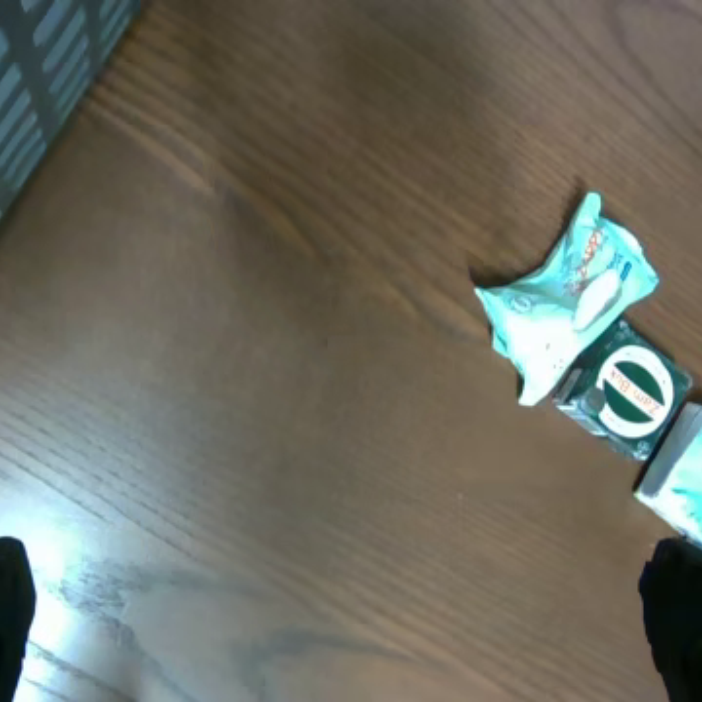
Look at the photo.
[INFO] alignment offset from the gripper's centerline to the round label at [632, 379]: 18.1 centimetres to the right; 11.0 centimetres down
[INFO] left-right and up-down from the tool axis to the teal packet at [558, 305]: 13.0 centimetres to the right; 6.4 centimetres down
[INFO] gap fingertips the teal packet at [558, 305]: 30.6 centimetres
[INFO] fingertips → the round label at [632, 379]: 34.0 centimetres
